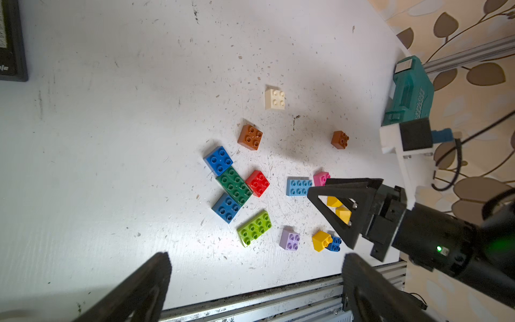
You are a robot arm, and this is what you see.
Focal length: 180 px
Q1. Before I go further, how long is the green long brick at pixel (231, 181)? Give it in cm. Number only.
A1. 6.0

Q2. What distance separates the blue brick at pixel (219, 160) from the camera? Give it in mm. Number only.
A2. 271

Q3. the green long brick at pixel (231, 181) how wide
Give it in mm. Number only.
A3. 32

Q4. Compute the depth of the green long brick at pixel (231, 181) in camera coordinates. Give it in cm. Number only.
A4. 29.2

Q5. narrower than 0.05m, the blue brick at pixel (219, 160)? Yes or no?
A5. Yes

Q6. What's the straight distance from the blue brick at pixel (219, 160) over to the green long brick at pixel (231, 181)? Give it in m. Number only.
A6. 0.042

